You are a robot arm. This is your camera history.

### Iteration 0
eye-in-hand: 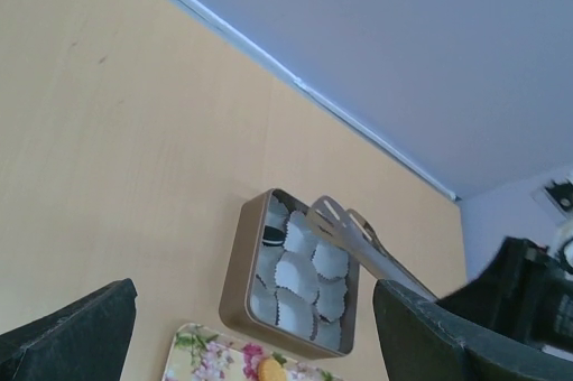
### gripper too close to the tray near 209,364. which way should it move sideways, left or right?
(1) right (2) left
1

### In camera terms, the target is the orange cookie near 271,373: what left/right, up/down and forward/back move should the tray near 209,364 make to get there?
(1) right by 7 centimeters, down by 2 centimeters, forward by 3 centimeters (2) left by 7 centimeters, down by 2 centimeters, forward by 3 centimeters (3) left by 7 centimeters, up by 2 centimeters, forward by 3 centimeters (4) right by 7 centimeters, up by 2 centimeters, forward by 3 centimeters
1


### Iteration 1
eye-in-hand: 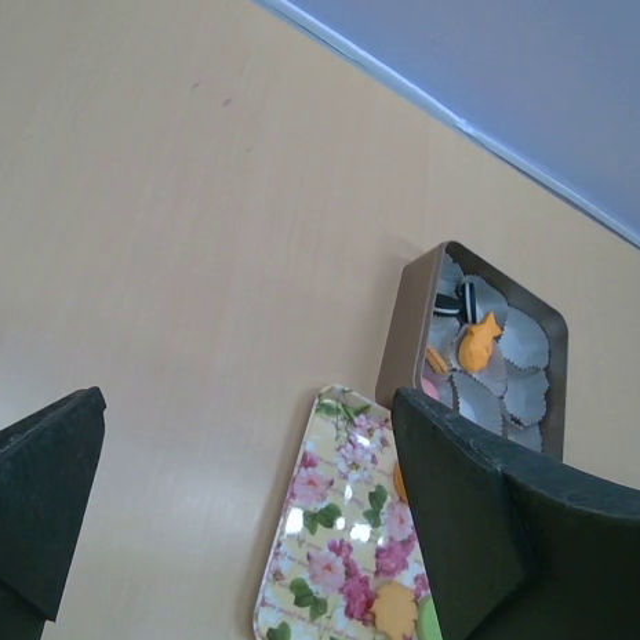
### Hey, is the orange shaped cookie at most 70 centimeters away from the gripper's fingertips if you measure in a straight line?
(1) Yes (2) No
1

